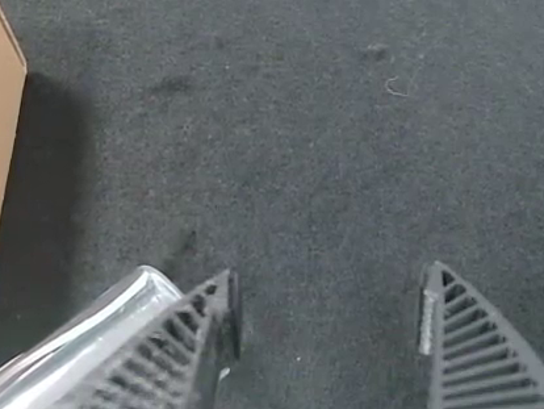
**what is distance of the spot at (397, 308) to the camera
Report lengths in cm. Roughly is fine. Say it as you would aloud.**
Twenty centimetres.

**Please tell me the depth of the spot at (121, 174) as seen from the camera. Report lengths in cm. Roughly is fine. Say it as you would aloud.**
Twenty-three centimetres.

**Guess how far the spot at (440, 187) is from the lens. Report lengths in cm. Roughly is fine. Say it as you would aloud.**
Twenty-two centimetres.

**If I'm looking through this camera, how far away is the spot at (408, 216), in cm? Roughly is fine. Say it as you would aloud.**
Twenty-two centimetres.

**Compute the depth of the spot at (482, 272) in camera coordinates. Report lengths in cm. Roughly is fine. Say it as you would aloud.**
Twenty-one centimetres.

